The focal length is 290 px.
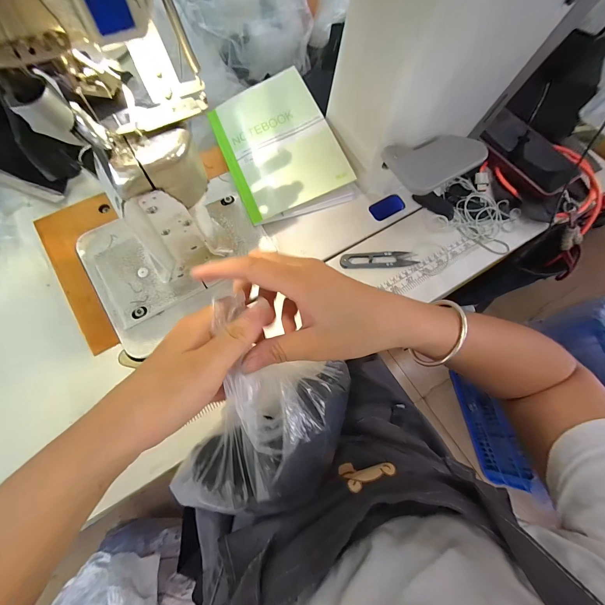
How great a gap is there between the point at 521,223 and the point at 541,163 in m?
0.25

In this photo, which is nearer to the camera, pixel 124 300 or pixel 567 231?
pixel 124 300

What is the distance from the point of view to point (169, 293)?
339 mm

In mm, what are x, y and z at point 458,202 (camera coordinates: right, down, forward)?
(221, -142, 407)

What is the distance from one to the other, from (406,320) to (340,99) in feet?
0.99

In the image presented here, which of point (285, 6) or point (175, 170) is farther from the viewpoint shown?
point (285, 6)

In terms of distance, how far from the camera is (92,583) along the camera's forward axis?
601 millimetres

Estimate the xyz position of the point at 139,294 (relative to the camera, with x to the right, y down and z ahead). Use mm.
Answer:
(-188, -9, 332)

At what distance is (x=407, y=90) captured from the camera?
28.0cm

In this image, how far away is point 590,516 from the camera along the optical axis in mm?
182

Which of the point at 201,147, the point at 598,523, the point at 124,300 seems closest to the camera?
the point at 598,523

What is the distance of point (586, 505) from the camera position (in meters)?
0.19

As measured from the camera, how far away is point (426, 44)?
248mm

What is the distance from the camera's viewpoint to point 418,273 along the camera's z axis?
14.69 inches

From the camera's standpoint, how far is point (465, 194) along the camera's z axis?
0.41 meters

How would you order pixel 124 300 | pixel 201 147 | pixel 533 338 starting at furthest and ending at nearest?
pixel 201 147 → pixel 124 300 → pixel 533 338

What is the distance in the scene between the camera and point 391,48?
265mm

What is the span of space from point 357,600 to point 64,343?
377 mm

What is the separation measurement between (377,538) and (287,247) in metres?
0.31

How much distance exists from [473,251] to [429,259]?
61mm

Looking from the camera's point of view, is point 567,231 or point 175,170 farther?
point 567,231

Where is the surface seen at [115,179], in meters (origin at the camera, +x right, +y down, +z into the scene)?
(-0.128, -0.084, 0.196)

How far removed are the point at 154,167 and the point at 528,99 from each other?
54.8 centimetres
